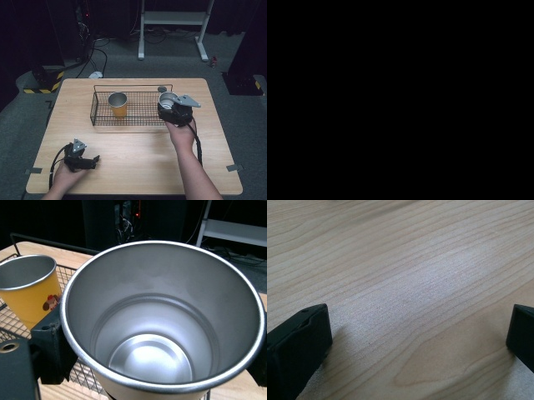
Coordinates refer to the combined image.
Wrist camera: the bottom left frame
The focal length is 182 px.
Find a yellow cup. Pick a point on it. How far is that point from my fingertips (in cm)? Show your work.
Where the fingertips would meet: pixel (152, 310), depth ~ 11.2 cm
Yellow cup: pixel (28, 289), depth ~ 21.5 cm
Ahead = object depth - fingertip depth = 21.5 - 11.2 = 10.3 cm
Right of the fingertips ~ -14.0 cm
Down from the fingertips ~ -1.9 cm
Straight-line distance = sqrt(ahead**2 + right**2 + down**2) = sqrt(10.3**2 + (-14.0)**2 + (-1.9)**2) = 17.5 cm
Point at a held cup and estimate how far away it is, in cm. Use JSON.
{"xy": [162, 325], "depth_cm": 12.4}
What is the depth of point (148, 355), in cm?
11.9
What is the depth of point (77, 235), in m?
1.39
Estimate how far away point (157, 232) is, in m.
1.76
